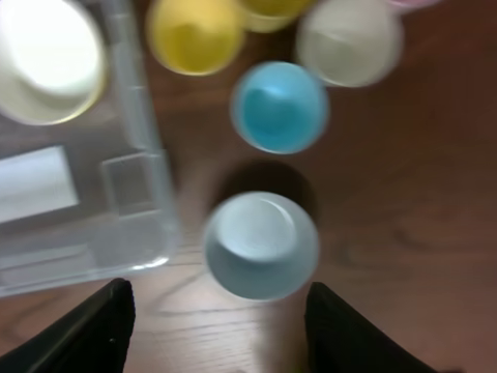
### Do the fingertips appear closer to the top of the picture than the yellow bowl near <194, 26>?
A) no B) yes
A)

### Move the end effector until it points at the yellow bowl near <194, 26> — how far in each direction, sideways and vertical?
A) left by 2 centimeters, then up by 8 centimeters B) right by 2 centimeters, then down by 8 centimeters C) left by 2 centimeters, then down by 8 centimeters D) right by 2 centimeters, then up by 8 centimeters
A)

